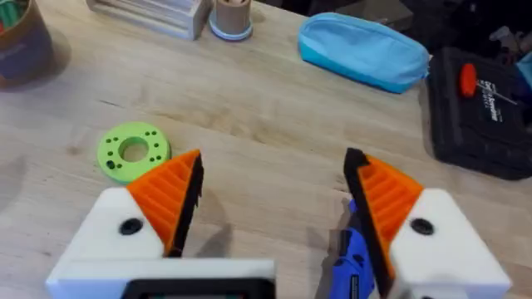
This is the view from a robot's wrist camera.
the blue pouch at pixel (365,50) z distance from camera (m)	0.525
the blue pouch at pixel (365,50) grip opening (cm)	10.4
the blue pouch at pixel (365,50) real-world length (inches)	9.5
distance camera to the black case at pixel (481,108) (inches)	20.3
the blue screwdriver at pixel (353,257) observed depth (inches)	15.3
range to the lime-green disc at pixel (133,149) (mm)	419
